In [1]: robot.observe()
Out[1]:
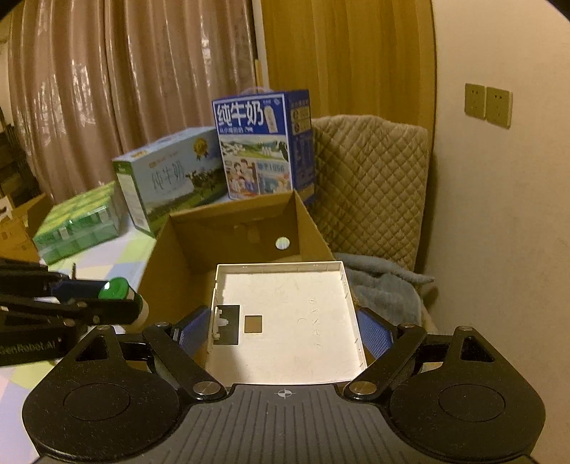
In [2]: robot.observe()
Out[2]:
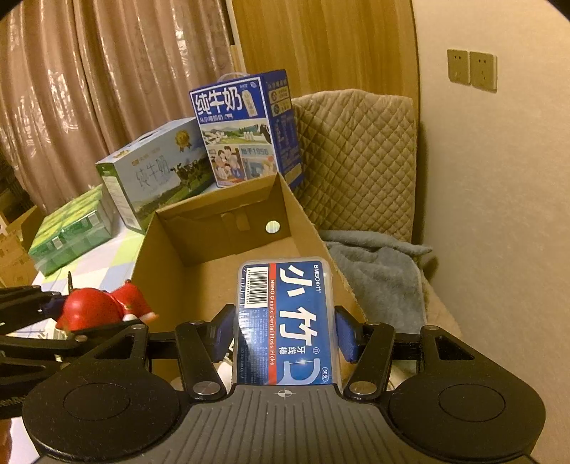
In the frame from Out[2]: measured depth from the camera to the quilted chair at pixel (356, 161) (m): 0.69
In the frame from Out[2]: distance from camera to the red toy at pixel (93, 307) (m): 0.13
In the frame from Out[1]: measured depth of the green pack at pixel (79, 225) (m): 0.55
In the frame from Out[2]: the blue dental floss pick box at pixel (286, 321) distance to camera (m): 0.12
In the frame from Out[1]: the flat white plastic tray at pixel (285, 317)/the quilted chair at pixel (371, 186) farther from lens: quilted chair
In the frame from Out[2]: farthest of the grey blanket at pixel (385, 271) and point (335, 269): grey blanket at pixel (385, 271)
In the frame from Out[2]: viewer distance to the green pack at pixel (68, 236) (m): 0.53
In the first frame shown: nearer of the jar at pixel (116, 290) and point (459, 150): jar at pixel (116, 290)
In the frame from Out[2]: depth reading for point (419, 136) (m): 0.74
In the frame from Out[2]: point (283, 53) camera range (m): 0.54
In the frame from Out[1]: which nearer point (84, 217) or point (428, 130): point (84, 217)
